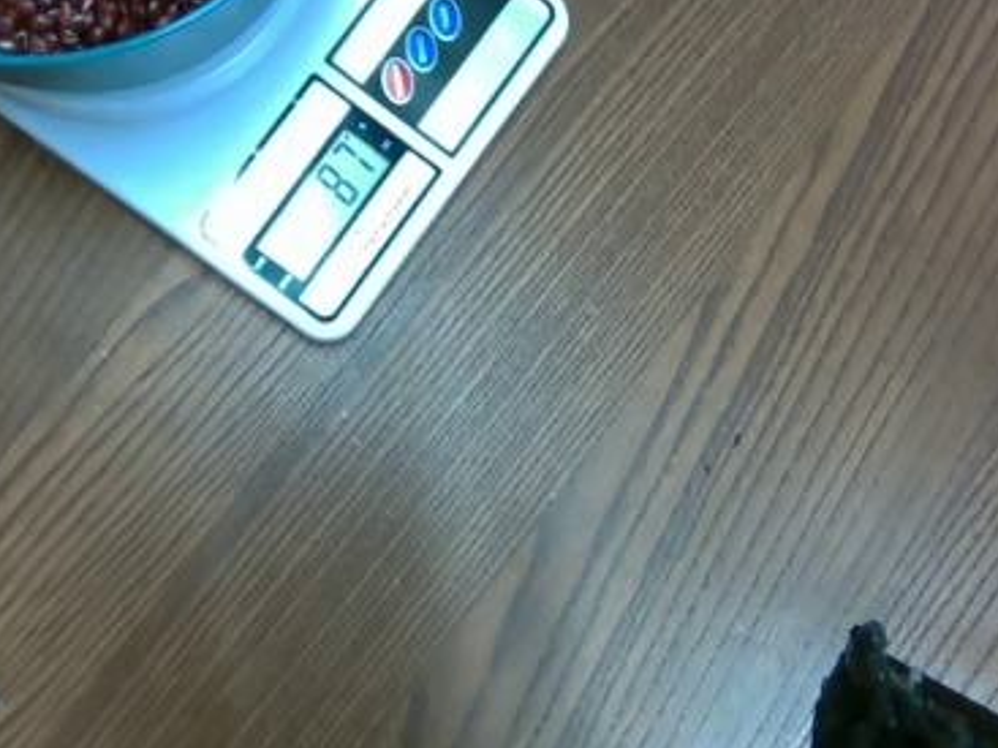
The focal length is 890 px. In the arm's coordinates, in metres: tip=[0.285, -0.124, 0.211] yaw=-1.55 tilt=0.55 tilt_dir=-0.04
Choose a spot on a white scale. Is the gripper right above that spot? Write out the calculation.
White scale: pixel (289, 156)
Where the gripper would land: (383, 529)
Gap right in the picture ≈ -0.034 m
Gap up in the picture ≈ 0.126 m
Picture right, in the arm's axes = (cos(yaw), sin(yaw)) = (cos(-1.55), sin(-1.55)) = (0.021, -1.000)
Picture up, in the arm's axes = (-sin(yaw), cos(yaw)) = (1.000, 0.021)
Move = gap right * picture right + gap up * picture up = -0.034 * (0.021, -1.000) + 0.126 * (1.000, 0.021) = (0.125, 0.037) m
Target = tip + move = (0.285, -0.124) + (0.125, 0.037) = (0.410, -0.087) m
Distance to move = sqrt(0.125^2 + 0.037^2) = 0.130 m
Lined up (within 0.02 m)? 0.130 >= 0.02, so no
